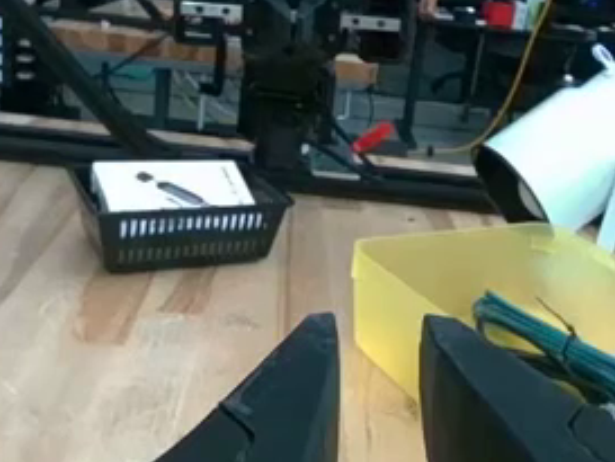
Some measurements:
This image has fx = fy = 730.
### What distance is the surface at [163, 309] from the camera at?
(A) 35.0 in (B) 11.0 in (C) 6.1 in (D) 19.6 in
D

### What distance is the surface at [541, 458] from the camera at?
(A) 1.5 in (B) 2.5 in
B

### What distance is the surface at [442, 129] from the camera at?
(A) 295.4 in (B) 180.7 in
B

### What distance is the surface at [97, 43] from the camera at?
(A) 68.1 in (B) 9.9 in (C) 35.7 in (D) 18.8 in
A

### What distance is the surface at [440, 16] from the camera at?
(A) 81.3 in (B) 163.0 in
B

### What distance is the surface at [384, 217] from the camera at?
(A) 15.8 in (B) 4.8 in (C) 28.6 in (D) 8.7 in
C

